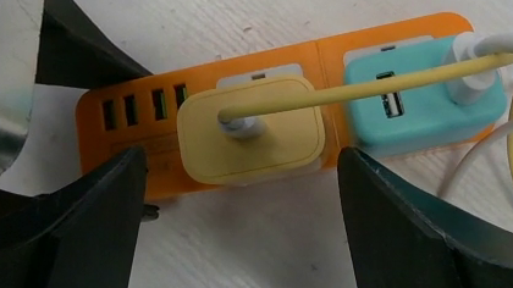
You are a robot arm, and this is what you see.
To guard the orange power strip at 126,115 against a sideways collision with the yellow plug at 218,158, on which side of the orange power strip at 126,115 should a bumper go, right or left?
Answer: Right
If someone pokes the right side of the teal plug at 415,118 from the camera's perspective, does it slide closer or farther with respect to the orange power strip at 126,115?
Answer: Closer
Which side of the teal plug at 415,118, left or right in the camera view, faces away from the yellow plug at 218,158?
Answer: Right
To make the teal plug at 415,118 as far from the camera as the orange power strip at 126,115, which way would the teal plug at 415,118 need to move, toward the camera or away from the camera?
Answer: Away from the camera
